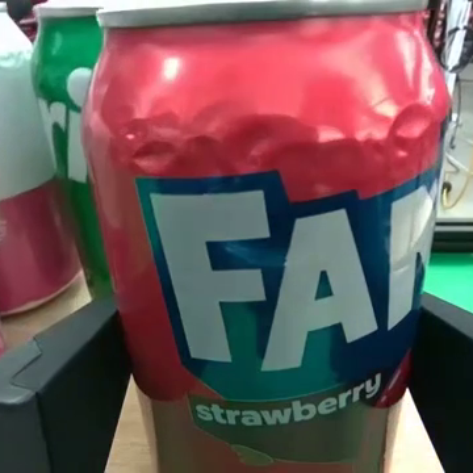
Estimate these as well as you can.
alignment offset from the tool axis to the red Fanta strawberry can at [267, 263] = 0.5 centimeters to the left, then 3.0 centimeters up.
